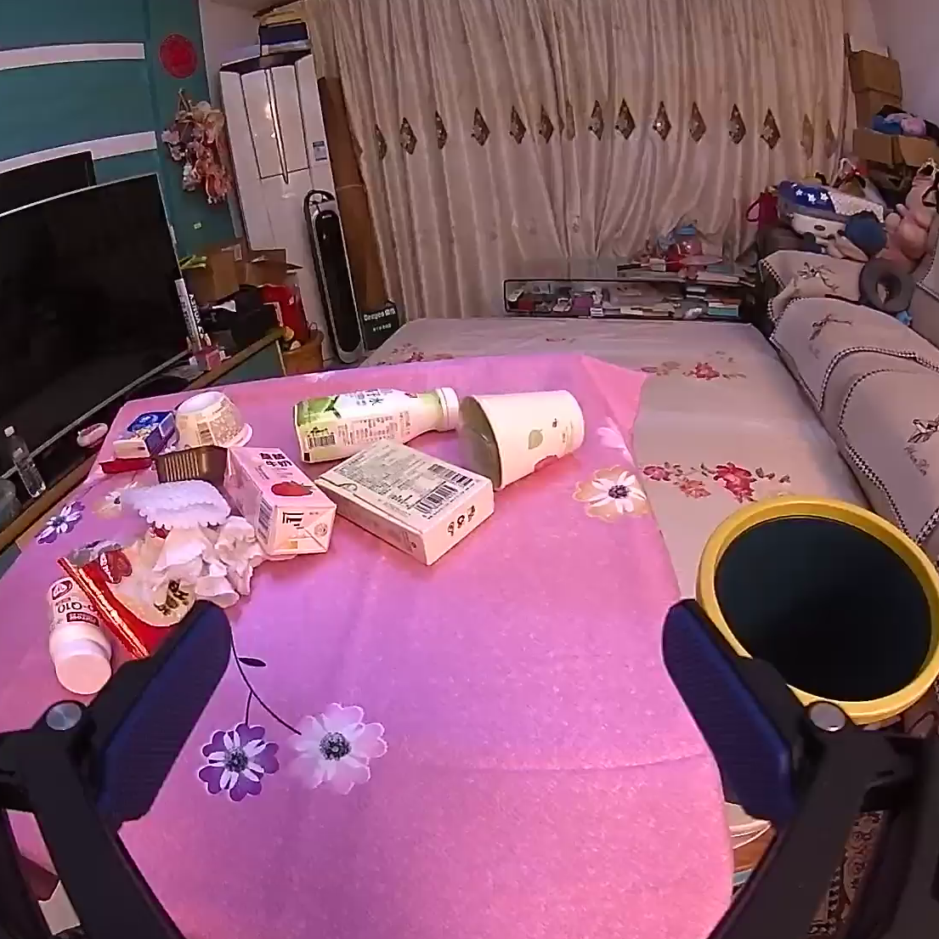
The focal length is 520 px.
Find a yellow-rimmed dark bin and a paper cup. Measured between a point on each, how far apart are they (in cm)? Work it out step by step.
Yellow-rimmed dark bin: pixel (816, 587), depth: about 39.9 cm
Paper cup: pixel (514, 434), depth: about 38.3 cm
Offset in the image plane: about 33.6 cm
Depth offset = 39.9 - 38.3 = 1.6 cm
Total distance = sqrt(offset in the image plane^2 + depth offset^2) = sqrt(33.6^2 + 1.6^2) = 33.6 cm
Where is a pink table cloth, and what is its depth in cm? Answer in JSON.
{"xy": [533, 840], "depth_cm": 18.2}
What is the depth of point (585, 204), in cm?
254.6
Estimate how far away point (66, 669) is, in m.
0.257
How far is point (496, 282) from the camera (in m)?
2.878
